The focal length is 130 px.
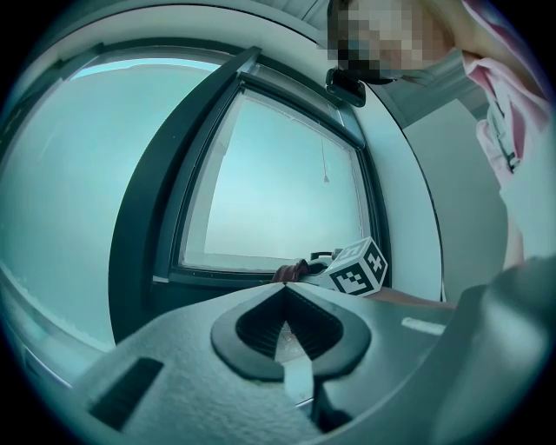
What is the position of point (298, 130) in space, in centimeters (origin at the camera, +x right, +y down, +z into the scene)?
(9.3, -45.6, 59.0)

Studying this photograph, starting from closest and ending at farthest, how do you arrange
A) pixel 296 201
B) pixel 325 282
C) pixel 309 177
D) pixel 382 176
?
1. pixel 325 282
2. pixel 296 201
3. pixel 309 177
4. pixel 382 176

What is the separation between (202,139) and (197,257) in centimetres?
30.6

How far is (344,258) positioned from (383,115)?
1.115 metres

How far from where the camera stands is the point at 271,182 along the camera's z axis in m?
0.448

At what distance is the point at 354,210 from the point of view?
25.73 inches

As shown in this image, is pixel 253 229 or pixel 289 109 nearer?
pixel 253 229

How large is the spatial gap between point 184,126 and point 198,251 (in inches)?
12.43

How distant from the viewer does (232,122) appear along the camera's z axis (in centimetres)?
42.4

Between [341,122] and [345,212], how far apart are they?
35.29 inches

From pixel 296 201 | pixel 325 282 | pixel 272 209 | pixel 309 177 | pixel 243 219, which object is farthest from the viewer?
pixel 309 177

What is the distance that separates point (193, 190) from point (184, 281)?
0.204 metres

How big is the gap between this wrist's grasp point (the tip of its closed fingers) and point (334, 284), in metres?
0.120

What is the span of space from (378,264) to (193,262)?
39.3 centimetres

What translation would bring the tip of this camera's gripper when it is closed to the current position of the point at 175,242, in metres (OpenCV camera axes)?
(-0.229, -0.006, 0.122)

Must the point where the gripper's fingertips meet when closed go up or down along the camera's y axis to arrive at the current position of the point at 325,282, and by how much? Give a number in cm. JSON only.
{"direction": "down", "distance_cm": 5.9}

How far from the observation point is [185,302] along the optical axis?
8.32 inches

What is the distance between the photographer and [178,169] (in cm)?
24.1

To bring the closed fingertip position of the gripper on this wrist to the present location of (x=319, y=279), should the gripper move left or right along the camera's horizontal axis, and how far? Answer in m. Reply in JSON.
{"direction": "right", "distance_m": 0.068}

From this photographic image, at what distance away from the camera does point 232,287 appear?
0.255 metres

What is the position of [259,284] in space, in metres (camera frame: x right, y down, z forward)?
(-0.046, 0.145, 0.276)

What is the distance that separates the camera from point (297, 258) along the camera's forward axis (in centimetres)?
42.6

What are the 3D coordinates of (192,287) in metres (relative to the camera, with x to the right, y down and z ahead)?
(-0.178, 0.136, 0.222)

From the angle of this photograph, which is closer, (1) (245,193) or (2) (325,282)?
(2) (325,282)

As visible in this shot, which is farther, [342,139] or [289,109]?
[342,139]

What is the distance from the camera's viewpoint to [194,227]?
0.309 metres

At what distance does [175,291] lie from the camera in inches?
8.09
